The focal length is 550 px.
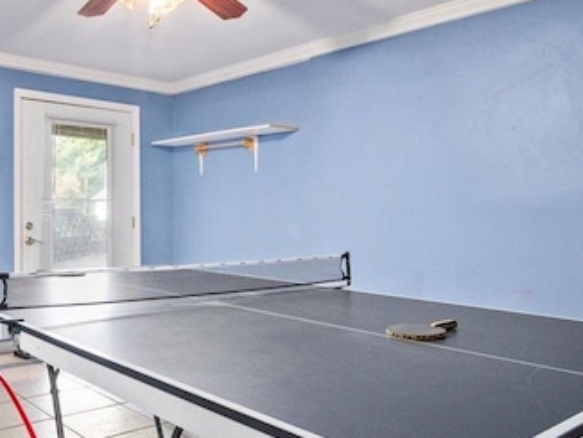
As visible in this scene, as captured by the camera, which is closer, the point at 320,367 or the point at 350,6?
the point at 320,367

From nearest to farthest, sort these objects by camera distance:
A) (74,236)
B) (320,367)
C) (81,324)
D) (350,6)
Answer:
(320,367) < (81,324) < (350,6) < (74,236)

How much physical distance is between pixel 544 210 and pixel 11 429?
3109 mm

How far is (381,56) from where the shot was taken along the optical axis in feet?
12.9

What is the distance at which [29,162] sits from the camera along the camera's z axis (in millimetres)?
4324

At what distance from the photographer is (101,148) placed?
16.1 feet

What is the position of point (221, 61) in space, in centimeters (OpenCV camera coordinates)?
(-61, -134, 462)

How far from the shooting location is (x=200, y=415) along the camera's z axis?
1.02 m

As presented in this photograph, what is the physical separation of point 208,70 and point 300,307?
3343mm

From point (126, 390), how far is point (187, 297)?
1086 mm

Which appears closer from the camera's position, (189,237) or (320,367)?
(320,367)

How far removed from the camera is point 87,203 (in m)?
4.80

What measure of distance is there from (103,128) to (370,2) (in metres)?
2.69

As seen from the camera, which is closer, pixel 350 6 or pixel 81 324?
pixel 81 324

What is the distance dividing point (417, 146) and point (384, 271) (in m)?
0.86

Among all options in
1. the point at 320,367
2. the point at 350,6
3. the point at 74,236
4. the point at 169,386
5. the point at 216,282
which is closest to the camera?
the point at 169,386

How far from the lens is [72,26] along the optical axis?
353 centimetres

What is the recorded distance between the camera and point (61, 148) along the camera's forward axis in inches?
182

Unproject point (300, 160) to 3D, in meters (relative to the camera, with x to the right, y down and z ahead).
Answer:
(0.05, -0.46, 4.36)

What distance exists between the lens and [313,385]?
3.80 ft

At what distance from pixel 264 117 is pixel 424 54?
1.41 m

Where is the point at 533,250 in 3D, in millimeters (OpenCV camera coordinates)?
(1294, 171, 3300)

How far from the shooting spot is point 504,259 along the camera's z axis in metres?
3.39
